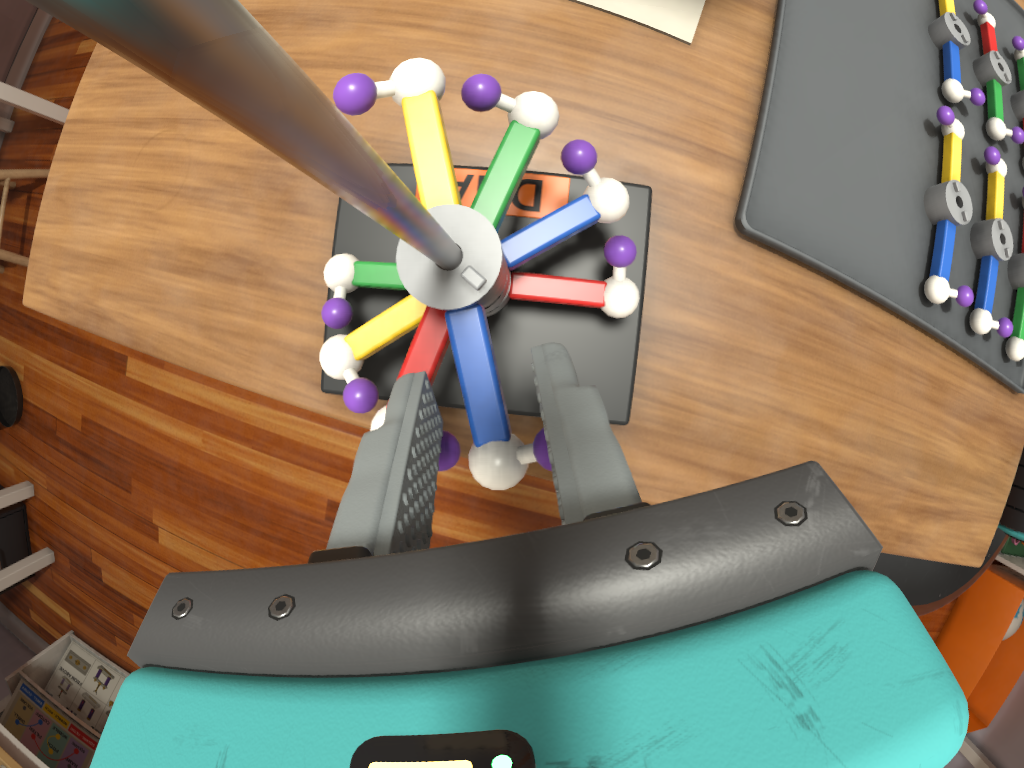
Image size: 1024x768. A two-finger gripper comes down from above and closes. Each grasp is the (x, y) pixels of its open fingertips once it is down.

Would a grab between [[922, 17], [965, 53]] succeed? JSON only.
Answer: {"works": true}

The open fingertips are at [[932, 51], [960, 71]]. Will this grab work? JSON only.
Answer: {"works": true}

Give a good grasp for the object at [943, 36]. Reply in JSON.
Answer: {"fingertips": [[926, 63], [964, 86]]}

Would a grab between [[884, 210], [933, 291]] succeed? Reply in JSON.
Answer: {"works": false, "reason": "finger_hits_object"}

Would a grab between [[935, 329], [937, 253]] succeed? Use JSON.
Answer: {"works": false, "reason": "finger_hits_object"}

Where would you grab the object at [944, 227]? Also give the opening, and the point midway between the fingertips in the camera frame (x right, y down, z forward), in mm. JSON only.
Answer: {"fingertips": [[916, 225], [966, 235]], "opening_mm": 60, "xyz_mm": [304, -108, 242]}

